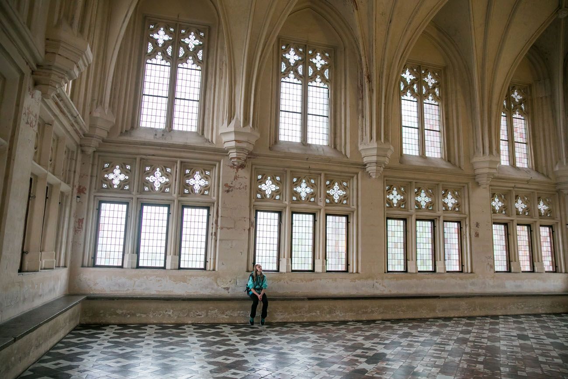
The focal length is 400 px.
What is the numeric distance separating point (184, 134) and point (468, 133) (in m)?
8.40

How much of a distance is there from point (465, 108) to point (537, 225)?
174 inches

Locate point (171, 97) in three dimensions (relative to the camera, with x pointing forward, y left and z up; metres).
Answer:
(10.22, 2.84, 2.33)

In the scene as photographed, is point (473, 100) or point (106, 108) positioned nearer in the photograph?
point (106, 108)

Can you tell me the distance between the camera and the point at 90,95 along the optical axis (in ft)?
29.0

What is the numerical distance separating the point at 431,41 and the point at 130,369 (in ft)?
39.5

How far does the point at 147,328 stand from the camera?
8195 millimetres

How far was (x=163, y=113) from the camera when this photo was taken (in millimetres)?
10180

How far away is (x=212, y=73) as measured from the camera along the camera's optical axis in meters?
10.5

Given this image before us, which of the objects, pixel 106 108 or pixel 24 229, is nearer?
pixel 24 229

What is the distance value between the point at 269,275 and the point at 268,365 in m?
4.04

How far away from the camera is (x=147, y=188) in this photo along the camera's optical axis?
9609 millimetres

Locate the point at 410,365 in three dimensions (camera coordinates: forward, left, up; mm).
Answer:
(6004, -1878, -2624)

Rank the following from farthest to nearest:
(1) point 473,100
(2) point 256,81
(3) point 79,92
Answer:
(1) point 473,100 → (2) point 256,81 → (3) point 79,92

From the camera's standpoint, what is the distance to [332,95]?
11438mm

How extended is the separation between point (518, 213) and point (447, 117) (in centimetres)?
378

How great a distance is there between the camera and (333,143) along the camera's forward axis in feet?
36.7

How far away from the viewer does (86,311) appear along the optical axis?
8492mm

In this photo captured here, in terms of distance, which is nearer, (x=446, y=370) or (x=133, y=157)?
(x=446, y=370)

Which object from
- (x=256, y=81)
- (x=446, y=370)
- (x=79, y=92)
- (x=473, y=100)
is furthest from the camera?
(x=473, y=100)

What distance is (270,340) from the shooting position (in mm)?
7465

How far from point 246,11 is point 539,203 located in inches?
427

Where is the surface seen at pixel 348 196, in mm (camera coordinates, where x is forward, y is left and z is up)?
(10945, -1763, -178)
